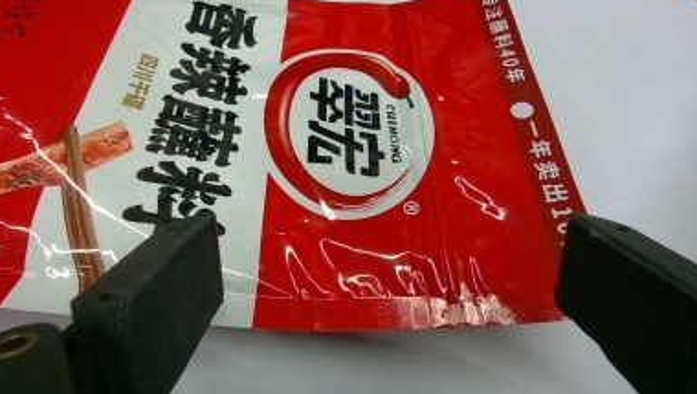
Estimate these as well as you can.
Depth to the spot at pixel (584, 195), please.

~17.4 cm

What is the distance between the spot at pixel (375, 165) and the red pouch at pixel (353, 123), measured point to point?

~2.1 cm

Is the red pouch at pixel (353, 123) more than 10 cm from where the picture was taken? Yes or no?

Yes

